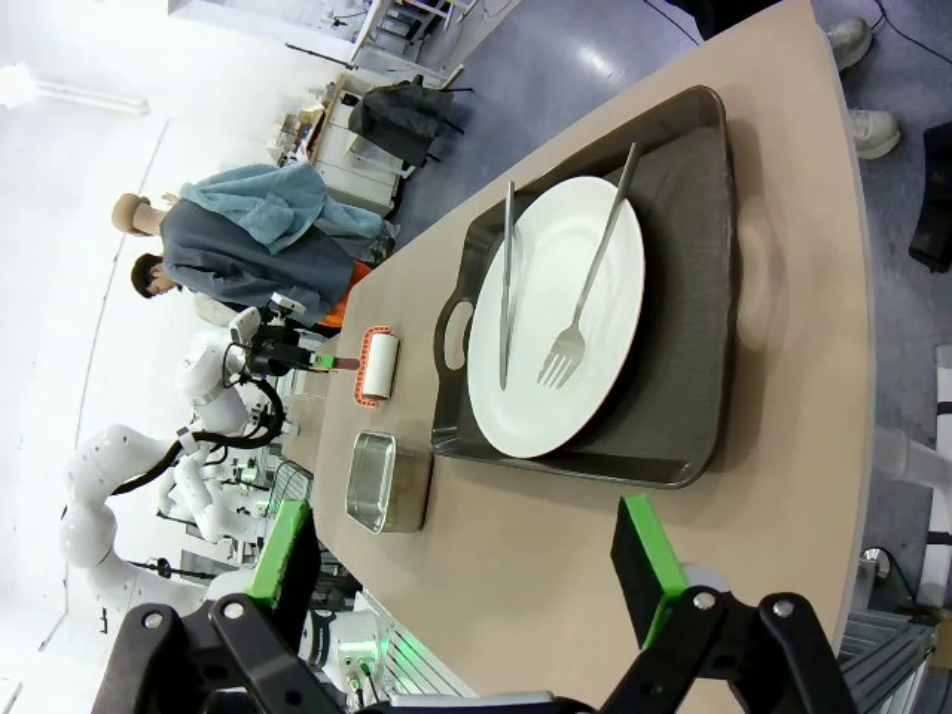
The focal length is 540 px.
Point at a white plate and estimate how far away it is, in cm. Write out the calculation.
Pixel: (536, 418)
Opposite edges: (502, 452), (609, 185)
Span in the image = sqrt((609 - 502)^2 + (452 - 185)^2) = 288 px
Real span: about 25.1 cm
Depth = focal length * real span / span in the image = 540 * 25.1 / 288 = 47.1 cm
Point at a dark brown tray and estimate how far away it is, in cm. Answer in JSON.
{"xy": [692, 253], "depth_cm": 35.7}
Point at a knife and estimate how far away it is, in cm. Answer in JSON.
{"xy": [506, 284], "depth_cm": 54.7}
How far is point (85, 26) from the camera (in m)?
2.993
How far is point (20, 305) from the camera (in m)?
3.250
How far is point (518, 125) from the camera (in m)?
2.625
